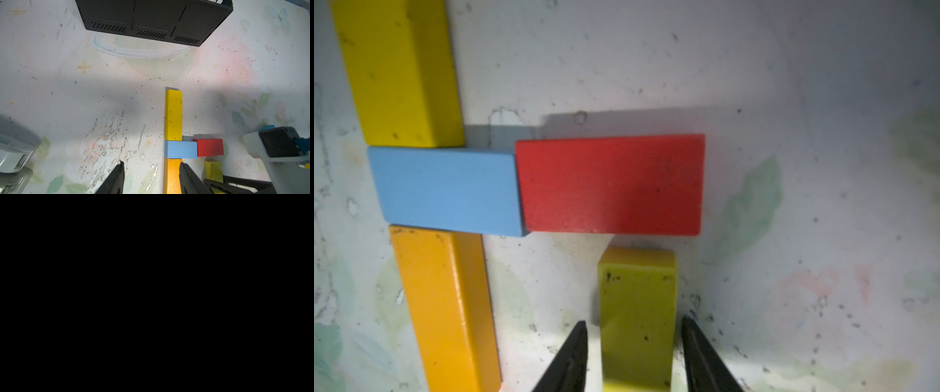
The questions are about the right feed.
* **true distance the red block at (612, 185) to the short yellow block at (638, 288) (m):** 0.04
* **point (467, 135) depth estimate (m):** 0.09
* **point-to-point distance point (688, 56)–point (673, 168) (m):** 0.03
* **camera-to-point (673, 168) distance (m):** 0.07
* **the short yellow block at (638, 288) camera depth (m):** 0.08
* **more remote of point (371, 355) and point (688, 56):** point (371, 355)
